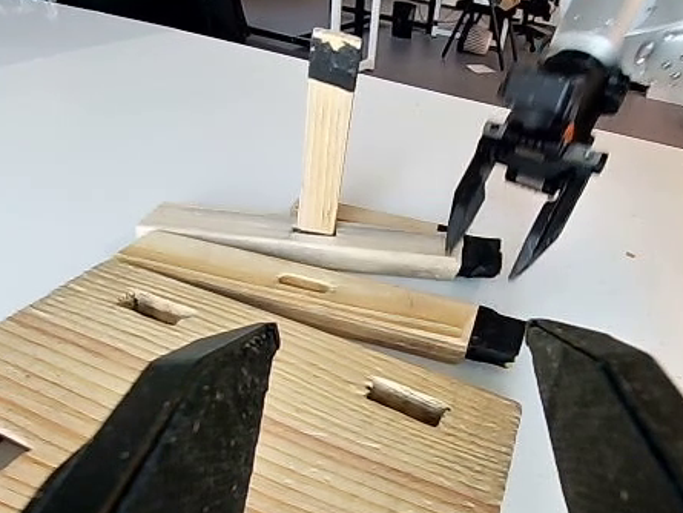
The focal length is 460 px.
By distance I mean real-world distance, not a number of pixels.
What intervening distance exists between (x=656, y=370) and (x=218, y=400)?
0.219ft

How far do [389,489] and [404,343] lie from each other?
0.099m

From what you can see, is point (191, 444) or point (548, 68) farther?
point (548, 68)

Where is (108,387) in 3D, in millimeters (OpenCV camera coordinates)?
(-94, 54, 196)

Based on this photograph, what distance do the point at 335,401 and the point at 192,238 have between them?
15.8 cm

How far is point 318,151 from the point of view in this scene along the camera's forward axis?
0.301 meters

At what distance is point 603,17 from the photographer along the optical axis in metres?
0.281

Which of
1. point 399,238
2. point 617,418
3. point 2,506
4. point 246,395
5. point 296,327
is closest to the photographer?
point 617,418

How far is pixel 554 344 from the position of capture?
0.269 feet

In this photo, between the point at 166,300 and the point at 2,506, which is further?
the point at 166,300

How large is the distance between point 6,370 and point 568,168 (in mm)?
300

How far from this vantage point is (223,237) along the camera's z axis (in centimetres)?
32.0

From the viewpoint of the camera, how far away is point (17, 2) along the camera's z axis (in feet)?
2.851

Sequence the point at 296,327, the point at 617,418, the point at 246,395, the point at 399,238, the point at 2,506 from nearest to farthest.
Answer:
the point at 617,418 < the point at 246,395 < the point at 2,506 < the point at 296,327 < the point at 399,238

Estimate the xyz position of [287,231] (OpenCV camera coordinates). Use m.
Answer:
(-0.036, -0.017, 0.330)

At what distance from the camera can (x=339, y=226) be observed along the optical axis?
13.26 inches

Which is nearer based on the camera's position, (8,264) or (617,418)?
(617,418)

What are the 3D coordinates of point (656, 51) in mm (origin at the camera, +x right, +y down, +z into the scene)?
(188, -123, 276)

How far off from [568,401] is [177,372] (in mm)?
64

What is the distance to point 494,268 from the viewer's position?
1.049 ft

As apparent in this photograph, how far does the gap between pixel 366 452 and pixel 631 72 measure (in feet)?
0.924

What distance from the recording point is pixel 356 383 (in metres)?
0.209

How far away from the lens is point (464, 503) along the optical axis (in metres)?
0.158
